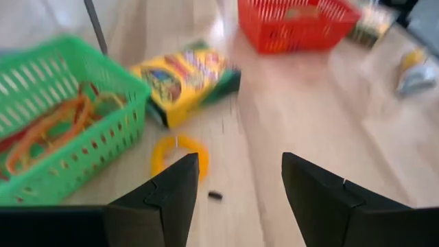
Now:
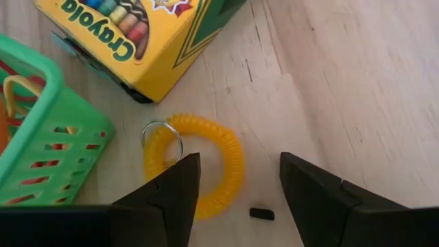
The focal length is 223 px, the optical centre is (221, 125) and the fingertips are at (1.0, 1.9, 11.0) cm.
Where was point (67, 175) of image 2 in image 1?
[107, 151]
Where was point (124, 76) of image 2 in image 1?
[164, 108]
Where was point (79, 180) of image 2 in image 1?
[108, 159]
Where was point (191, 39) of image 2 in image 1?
[199, 102]
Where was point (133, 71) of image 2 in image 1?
[169, 106]
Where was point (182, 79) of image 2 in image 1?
[186, 122]
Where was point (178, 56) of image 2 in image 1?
[191, 107]
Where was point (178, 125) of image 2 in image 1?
[178, 141]
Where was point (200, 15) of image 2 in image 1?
[207, 94]
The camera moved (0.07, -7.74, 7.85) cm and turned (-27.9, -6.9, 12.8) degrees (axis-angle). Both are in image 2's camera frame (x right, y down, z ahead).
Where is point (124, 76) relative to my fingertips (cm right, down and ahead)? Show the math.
Match in image 1: (164, 108)
Lens distortion: small
With the camera's turn undone = (164, 108) rotated by (27.9, 6.9, -12.8) degrees = (170, 1)
Disparity in y = 1 − 76 = -75 px
Pixels from centre = 1 − 125 = -124 px
Depth = (focal length × move down − pixels from centre × move ahead) / disparity = (223 × (-7.74) − (-124) × 7.85) / (-75) = (-1726.02 − (-973.4)) / (-75) = -752.62 / (-75) = 10.0 cm
Right of the camera = (x − centre x) × depth / focal length = (124 − 221) × 10.0 / 223 = -4.3 cm
Down from the camera = (y − centre y) × depth / focal length = (76 − 125) × 10.0 / 223 = -2.2 cm
Offset = (right, down, depth) − fingertips = (-4.3, -2.2, 10.0) − (1.0, 1.9, 11.0) = (-5.3, -4.1, -1.0) cm
Between the fingers? no
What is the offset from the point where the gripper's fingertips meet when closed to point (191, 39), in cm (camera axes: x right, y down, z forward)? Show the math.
Match in image 1: (199, 102)
Lens distortion: small
With the camera's turn undone = (199, 102) rotated by (27.9, 6.9, -12.8) degrees = (205, -19)
Disparity in y = -19 − 39 = -58 px
Pixels from centre = -19 − 125 = -144 px
Depth = (focal length × move down − pixels from centre × move ahead) / disparity = (223 × (-7.74) − (-144) × 7.85) / (-58) = (-1726.02 − (-1130.4)) / (-58) = -595.62 / (-58) = 10.3 cm
Right of the camera = (x − centre x) × depth / focal length = (191 − 221) × 10.3 / 223 = -1.4 cm
Down from the camera = (y − centre y) × depth / focal length = (39 − 125) × 10.3 / 223 = -4.0 cm
Offset = (right, down, depth) − fingertips = (-1.4, -4.0, 10.3) − (1.0, 1.9, 11.0) = (-2.4, -5.9, -0.7) cm
Between the fingers? no
